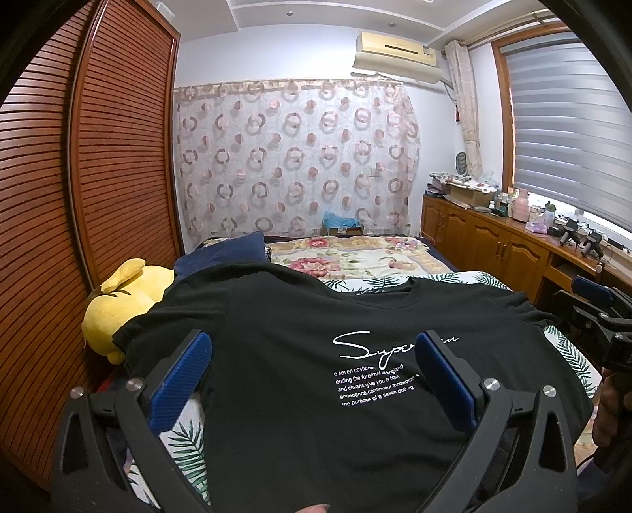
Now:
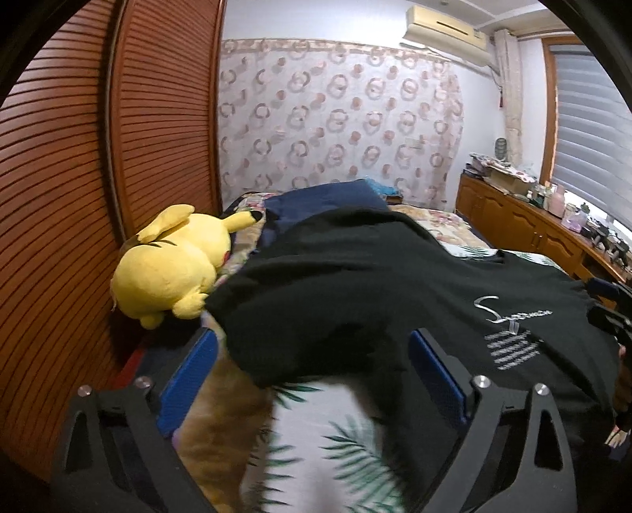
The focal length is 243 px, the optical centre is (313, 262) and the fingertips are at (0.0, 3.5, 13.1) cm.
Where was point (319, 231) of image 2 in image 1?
[195, 286]
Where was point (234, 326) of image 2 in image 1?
[130, 354]
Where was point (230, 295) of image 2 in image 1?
[126, 334]
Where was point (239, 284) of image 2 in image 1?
[130, 327]
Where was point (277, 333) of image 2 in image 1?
[149, 359]
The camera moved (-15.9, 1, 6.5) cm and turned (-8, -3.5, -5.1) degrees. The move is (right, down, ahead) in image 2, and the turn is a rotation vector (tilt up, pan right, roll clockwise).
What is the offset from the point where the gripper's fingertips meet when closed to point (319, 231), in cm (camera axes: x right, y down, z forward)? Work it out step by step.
Same point in image 1: (195, 286)
Lens distortion: too large to triangulate
Estimated depth ~ 26.6 cm
Right of the camera = (x - centre x) * depth / focal length = (319 - 313) * 26.6 / 243 = 0.7 cm
Down from the camera = (y - centre y) * depth / focal length = (231 - 262) * 26.6 / 243 = -3.4 cm
Offset = (right, down, depth) - fingertips = (0.7, -3.4, 26.6) - (0.0, 3.5, 13.1) = (0.7, -6.9, 13.5) cm
If I closed now, would that point be between the fingertips? no
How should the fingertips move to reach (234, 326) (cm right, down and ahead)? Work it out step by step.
Same point in image 1: (130, 354)
Lens distortion: too large to triangulate
Estimated depth ~ 18.5 cm
Right of the camera ~ -6.4 cm
Down from the camera ~ 5.2 cm
Offset = (right, down, depth) - fingertips = (-6.4, 5.2, 18.5) - (0.0, 3.5, 13.1) = (-6.4, 1.7, 5.4) cm
If I closed now, would that point be between the fingertips? no
